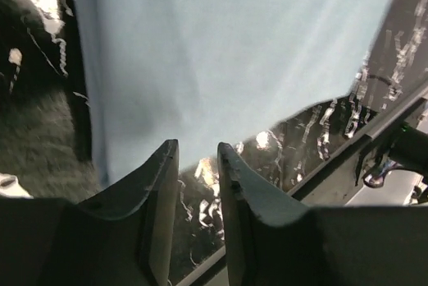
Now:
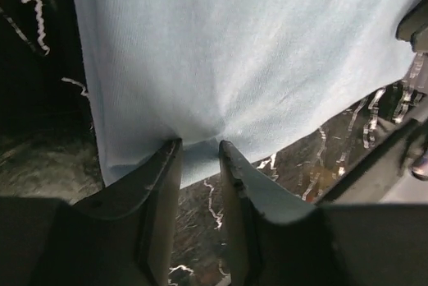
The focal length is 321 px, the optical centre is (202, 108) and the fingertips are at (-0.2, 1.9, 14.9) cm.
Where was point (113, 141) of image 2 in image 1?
[109, 140]
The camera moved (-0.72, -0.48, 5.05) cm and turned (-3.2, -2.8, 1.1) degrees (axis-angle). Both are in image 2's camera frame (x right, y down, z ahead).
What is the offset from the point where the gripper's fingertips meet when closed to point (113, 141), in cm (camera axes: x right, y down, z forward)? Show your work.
Match in image 1: (109, 140)
Lens distortion: small
Corrected for the turn = (109, 140) rotated by (3.2, 2.8, -1.1) degrees = (127, 123)
Shift in y = 123 - 141 = -18 px
Pixels from centre = 123 - 108 = 15 px
Depth = (focal length · move down - pixels from centre · move ahead) / shift = (321 · (-0.48) - 15 · 5.05) / (-18) = (-154.08 - 75.75) / (-18) = -229.83 / (-18) = 12.8 cm
Right of the camera = (x - centre x) · depth / focal length = (113 - 202) · 12.8 / 321 = -3.5 cm
Down from the camera = (y - centre y) · depth / focal length = (141 - 108) · 12.8 / 321 = 1.3 cm
From the fingertips = (right, down, depth) - fingertips = (-3.5, 1.3, 12.8) - (-0.2, 1.9, 14.9) = (-3.3, -0.6, -2.1) cm
Would closing now pinch that exact spot? no
